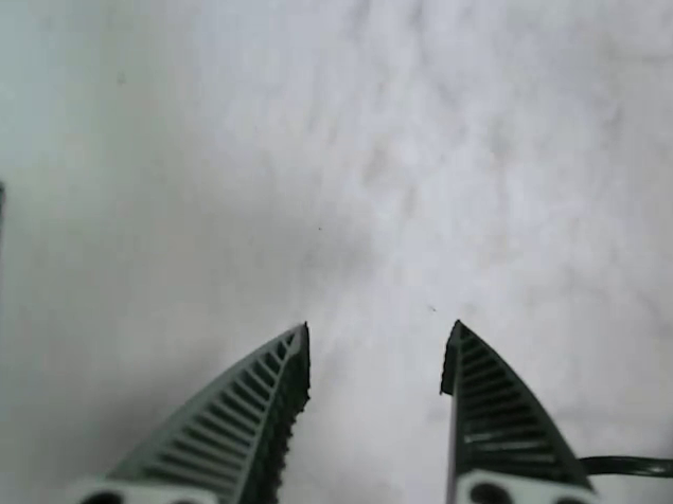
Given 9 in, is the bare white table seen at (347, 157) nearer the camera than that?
yes

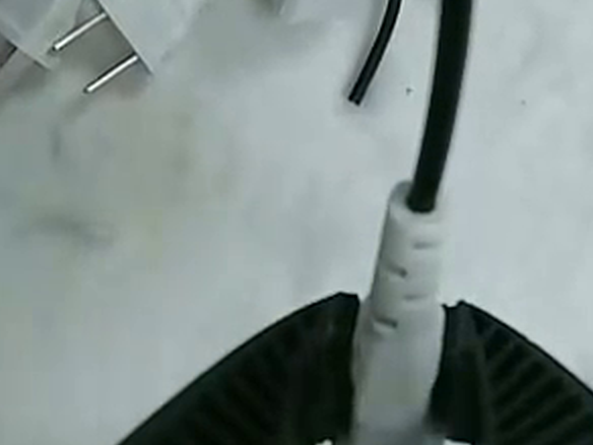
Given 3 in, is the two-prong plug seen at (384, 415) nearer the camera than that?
no

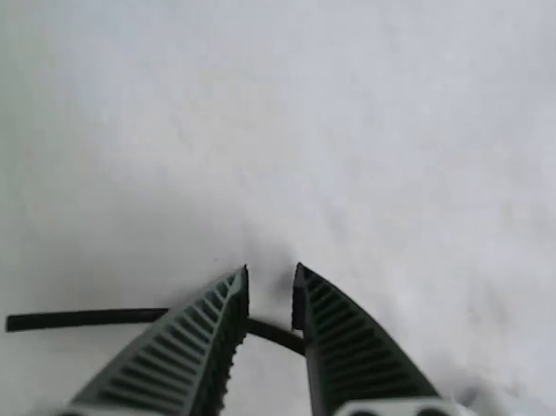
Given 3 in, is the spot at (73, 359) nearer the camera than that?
no

